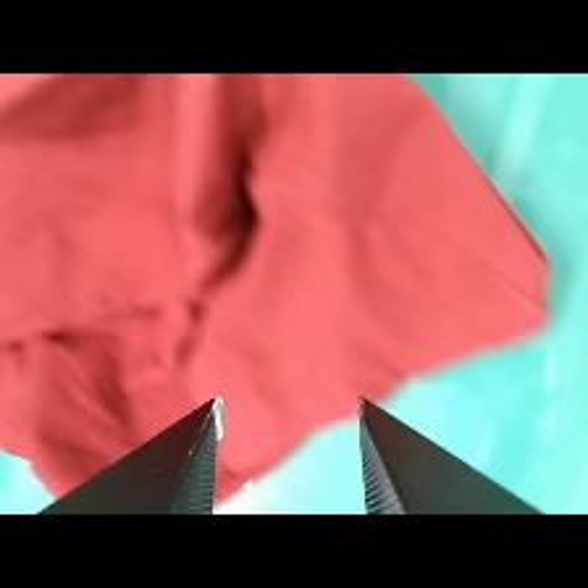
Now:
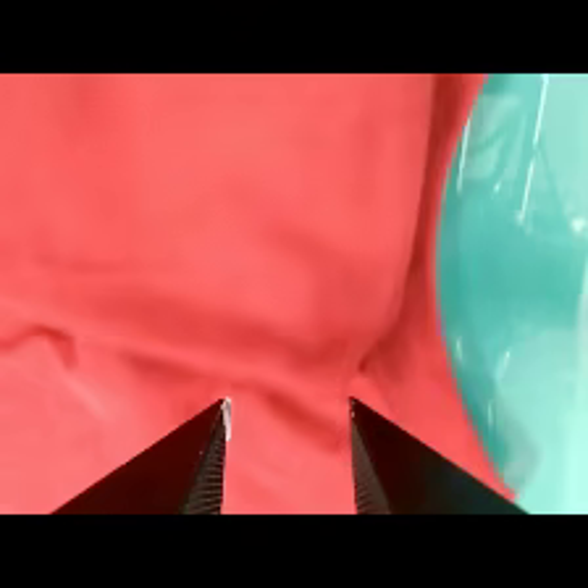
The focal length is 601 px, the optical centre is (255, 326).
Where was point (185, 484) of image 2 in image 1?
on the gripper
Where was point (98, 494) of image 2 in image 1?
on the gripper
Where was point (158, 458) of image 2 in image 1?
on the gripper
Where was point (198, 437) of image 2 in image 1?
on the gripper
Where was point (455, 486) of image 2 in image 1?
on the gripper
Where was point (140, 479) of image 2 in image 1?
on the gripper
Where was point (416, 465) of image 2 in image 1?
on the gripper
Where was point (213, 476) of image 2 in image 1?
on the gripper
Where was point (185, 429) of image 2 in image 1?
on the gripper
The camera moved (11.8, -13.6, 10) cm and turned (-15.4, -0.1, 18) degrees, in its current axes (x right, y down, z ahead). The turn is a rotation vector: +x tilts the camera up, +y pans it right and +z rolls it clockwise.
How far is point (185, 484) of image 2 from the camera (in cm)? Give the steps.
In image 1: it moves with the camera, so can't triangulate
Depth ≈ 12.4 cm
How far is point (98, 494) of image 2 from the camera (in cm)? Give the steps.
In image 1: it moves with the camera, so can't triangulate
Depth ≈ 11.3 cm
